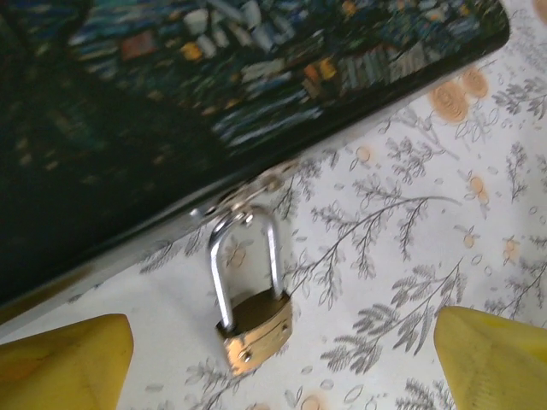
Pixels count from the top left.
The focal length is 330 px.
In this picture, how far from the camera is pixel 211,294, in centimeters? Roughly is fine. Digits only.
14
what depth is the flowered grey-and-orange tablecloth at 411,256 at
In centimeters, please. Roughly is fine. Digits only.
19
Camera distance of the thin silver shackle at 274,263, in centimeters? Roughly is fine. Digits only.
15
Estimate depth: pixel 255,349. In centimeters, please. Roughly is fine. Digits only.
12
Find the depth of pixel 144,50. In centimeters, please. Roughly is fine. Digits only.
6
Distance of pixel 481,282 from the lens, in centimeters? Roughly is fine. Digits only.
20
